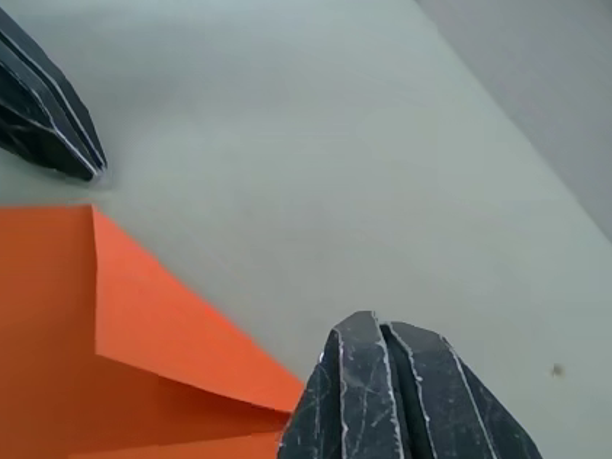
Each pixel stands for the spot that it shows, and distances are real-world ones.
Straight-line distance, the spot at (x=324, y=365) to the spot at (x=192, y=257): 3.7 in.
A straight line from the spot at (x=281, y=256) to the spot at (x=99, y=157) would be 2.5 in long.
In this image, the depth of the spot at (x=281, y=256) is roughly 6.6 in.
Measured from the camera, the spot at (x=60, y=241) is 6.1 in away.
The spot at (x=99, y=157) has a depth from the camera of 6.9 in.
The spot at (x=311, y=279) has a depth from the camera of 6.4 in.
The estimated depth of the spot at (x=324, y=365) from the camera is 3.0 in.
